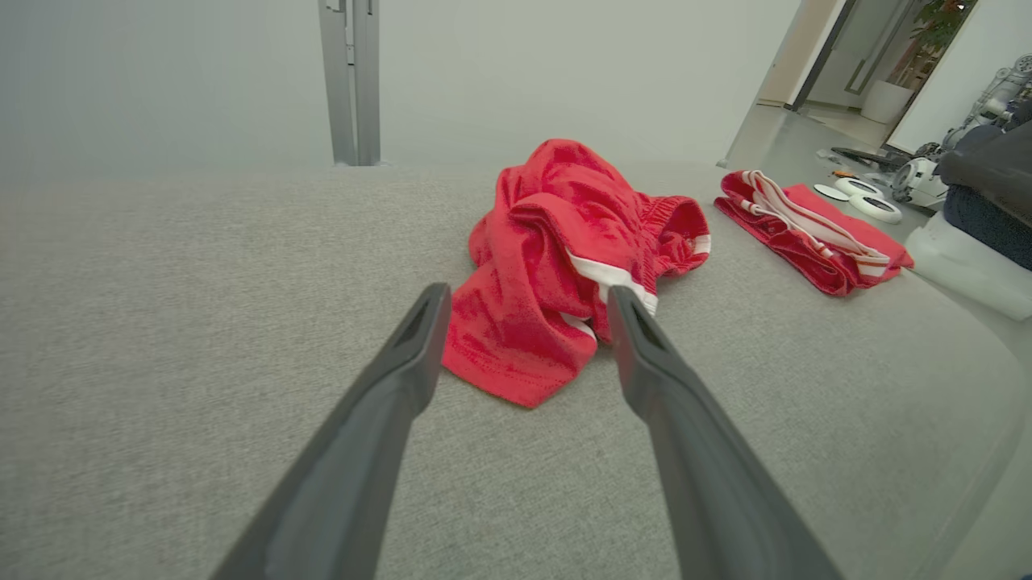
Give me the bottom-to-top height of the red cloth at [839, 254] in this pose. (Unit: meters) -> 0.044
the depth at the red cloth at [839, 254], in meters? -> 0.368
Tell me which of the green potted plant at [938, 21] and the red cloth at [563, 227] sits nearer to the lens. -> red cloth
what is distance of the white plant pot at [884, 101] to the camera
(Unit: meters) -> 3.561
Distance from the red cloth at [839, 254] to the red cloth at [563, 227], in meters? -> 0.332
